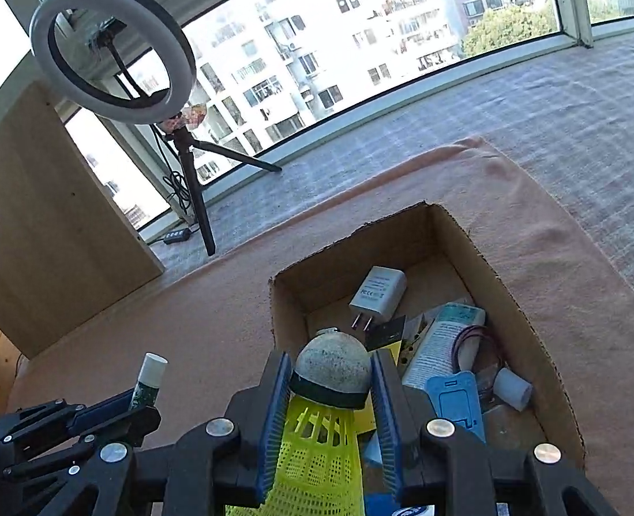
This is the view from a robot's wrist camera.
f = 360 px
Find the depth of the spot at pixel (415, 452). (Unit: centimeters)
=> ~7.0 centimeters
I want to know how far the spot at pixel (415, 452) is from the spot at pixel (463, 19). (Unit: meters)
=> ~0.713 meters
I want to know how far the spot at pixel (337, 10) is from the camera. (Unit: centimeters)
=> ~50.3 centimeters
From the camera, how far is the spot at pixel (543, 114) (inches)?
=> ~16.2 inches
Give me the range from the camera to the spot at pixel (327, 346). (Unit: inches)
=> ~4.4 inches
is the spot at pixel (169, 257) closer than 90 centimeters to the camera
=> Yes
